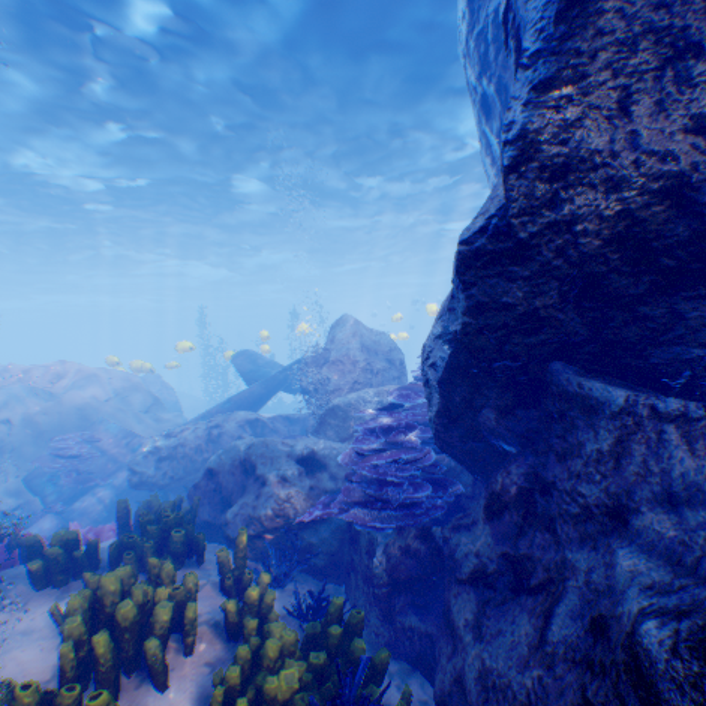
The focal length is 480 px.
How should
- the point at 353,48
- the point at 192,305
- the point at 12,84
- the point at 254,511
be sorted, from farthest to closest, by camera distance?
1. the point at 192,305
2. the point at 12,84
3. the point at 353,48
4. the point at 254,511

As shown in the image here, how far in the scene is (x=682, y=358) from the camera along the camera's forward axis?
357 centimetres

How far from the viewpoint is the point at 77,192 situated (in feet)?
81.9

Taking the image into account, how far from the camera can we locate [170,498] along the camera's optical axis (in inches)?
469

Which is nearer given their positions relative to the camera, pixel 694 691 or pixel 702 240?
pixel 694 691

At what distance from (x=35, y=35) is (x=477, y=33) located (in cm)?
1196

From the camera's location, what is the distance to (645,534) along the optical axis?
2.99m

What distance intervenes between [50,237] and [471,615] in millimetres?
36792

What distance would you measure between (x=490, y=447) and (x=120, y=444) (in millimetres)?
12557

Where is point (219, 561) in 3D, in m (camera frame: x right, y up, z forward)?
(-1.48, -2.34, 5.40)

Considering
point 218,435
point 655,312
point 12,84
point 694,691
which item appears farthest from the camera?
point 12,84

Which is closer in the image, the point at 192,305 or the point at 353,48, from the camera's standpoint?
the point at 353,48

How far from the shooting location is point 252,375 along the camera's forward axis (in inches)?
692

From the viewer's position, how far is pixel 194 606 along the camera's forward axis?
14.2 ft

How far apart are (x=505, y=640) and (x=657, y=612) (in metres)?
1.63

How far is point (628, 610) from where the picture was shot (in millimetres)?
2448

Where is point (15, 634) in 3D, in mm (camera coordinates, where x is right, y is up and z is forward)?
(-3287, -2774, 4844)

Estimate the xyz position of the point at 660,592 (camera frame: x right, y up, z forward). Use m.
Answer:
(1.66, -1.29, 2.40)

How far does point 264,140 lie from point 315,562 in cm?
1758

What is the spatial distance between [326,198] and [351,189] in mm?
1936

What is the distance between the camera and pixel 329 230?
33.9 metres

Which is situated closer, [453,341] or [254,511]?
[453,341]

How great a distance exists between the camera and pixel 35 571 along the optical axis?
554 centimetres
